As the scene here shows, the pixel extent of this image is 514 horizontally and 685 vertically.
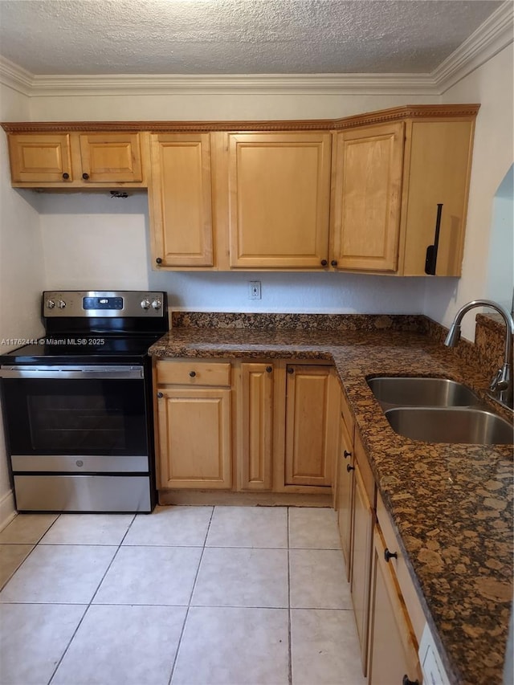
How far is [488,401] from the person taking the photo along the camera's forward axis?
5.41 ft

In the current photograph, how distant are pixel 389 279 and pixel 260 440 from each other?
1263mm

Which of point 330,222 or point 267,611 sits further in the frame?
point 330,222

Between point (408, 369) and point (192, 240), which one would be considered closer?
point (408, 369)

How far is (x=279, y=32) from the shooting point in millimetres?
1996

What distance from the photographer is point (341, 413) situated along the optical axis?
2086 millimetres

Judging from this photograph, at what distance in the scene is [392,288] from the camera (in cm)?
284

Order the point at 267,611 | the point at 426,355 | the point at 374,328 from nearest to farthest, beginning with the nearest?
the point at 267,611
the point at 426,355
the point at 374,328

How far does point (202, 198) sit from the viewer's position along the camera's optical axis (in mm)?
2486

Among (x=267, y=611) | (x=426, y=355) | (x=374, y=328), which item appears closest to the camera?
(x=267, y=611)

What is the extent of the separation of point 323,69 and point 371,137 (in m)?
0.52

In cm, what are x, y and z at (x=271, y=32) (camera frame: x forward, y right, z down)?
(200, 7, -136)

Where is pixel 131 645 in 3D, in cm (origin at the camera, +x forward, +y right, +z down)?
(171, -47, 114)

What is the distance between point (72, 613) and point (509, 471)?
1.74m

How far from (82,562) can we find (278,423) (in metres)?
1.16

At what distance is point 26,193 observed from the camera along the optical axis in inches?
105

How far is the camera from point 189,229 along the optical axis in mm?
2525

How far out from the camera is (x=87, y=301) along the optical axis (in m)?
2.82

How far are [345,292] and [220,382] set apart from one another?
101 centimetres

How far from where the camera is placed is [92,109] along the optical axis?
2688 mm

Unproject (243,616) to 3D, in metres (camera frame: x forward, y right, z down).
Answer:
(1.84, -0.05, 1.11)

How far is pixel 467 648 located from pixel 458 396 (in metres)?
1.37

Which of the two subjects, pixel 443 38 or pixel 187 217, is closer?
pixel 443 38
